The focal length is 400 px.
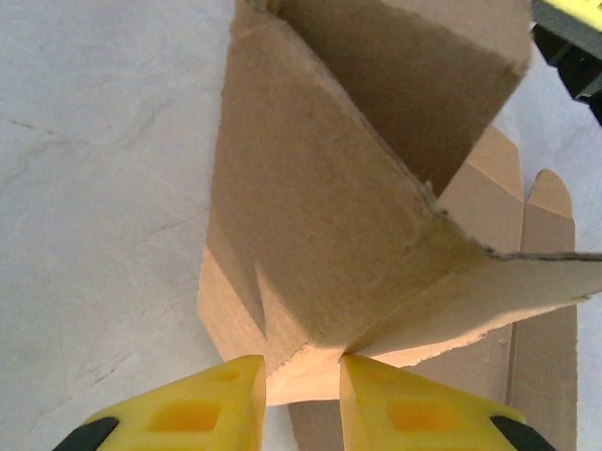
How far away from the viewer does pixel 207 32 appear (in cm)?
24.1

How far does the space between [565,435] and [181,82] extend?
30.2cm

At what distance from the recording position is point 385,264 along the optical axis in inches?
2.20

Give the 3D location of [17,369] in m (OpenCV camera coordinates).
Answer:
(-0.101, 0.052, 0.140)

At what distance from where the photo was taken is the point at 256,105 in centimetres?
6.6

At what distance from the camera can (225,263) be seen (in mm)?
106

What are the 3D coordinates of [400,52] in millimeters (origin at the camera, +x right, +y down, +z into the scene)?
(13, -23, 52)

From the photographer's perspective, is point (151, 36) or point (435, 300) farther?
point (151, 36)

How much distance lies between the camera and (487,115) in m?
0.05

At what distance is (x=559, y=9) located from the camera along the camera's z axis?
114 millimetres

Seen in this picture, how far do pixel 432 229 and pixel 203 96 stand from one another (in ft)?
0.66

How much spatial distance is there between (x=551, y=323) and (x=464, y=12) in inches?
10.88

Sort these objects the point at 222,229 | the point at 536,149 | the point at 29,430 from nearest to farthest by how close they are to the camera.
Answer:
the point at 222,229, the point at 29,430, the point at 536,149

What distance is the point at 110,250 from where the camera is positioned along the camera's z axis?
6.67 inches

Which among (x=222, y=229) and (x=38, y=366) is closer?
(x=222, y=229)

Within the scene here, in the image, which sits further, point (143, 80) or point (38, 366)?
point (143, 80)

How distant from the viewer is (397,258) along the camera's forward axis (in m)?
0.05

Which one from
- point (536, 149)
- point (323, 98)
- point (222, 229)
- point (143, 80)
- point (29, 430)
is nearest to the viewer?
point (323, 98)

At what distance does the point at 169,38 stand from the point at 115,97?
0.05 m

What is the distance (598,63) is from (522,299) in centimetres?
13.2

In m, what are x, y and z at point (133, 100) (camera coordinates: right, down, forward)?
(-0.086, -0.064, 0.202)

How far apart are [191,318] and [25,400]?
64 millimetres

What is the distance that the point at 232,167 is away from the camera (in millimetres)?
81
